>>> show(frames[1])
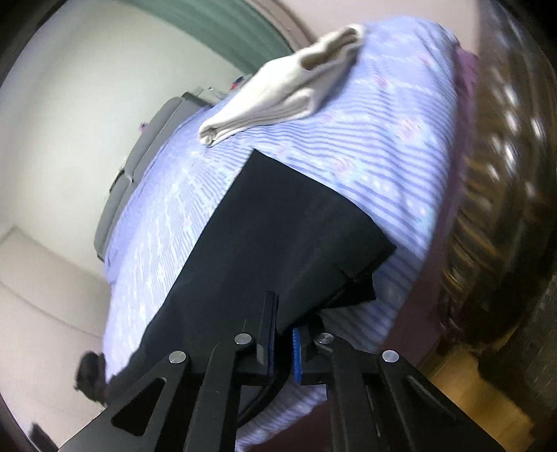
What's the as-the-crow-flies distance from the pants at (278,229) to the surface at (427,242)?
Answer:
Measured point to point, the pants at (278,229) and the surface at (427,242) are 4.2in apart.
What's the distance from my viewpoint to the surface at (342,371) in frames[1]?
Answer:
Judging by eye, the surface at (342,371) in frames[1] is 2.3in from the camera.
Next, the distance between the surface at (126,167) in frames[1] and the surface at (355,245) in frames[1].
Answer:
The distance from the surface at (126,167) in frames[1] to the surface at (355,245) in frames[1] is 89.3in.
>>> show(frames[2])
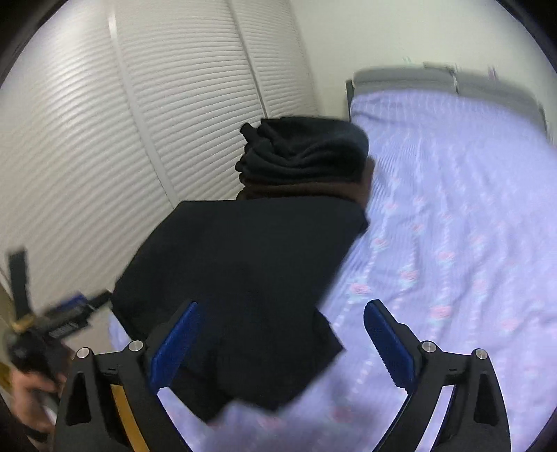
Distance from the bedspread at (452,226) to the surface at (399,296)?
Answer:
The distance separating the surface at (399,296) and the bedspread at (452,226) is roughly 6.2in.
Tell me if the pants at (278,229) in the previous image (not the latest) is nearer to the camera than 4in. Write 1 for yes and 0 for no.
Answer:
0
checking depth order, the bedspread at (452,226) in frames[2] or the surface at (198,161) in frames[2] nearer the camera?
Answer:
Of the bedspread at (452,226) in frames[2] and the surface at (198,161) in frames[2], the shallower in depth is the bedspread at (452,226) in frames[2].
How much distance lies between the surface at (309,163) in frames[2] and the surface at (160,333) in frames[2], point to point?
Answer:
A straight line from the surface at (309,163) in frames[2] to the surface at (160,333) in frames[2] would be 12.6in long.
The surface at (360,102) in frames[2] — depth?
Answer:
The surface at (360,102) in frames[2] sits 45.1in from the camera.
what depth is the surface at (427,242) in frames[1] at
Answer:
The surface at (427,242) in frames[1] has a depth from the camera of 3.9in.
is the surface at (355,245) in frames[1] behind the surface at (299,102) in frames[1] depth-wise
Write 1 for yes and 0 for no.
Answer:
0
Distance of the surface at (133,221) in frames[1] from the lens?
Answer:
Looking through the camera, the surface at (133,221) in frames[1] is about 53.0in away.
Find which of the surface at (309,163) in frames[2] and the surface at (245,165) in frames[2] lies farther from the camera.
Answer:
From the camera's viewpoint, the farther of the surface at (309,163) in frames[2] and the surface at (245,165) in frames[2] is the surface at (245,165) in frames[2].
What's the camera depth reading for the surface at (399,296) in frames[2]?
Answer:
The surface at (399,296) in frames[2] has a depth from the camera of 7.8in.
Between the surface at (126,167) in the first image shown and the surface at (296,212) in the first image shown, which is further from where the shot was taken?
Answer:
Between the surface at (296,212) in the first image shown and the surface at (126,167) in the first image shown, the more distant from the lens is the surface at (126,167) in the first image shown.
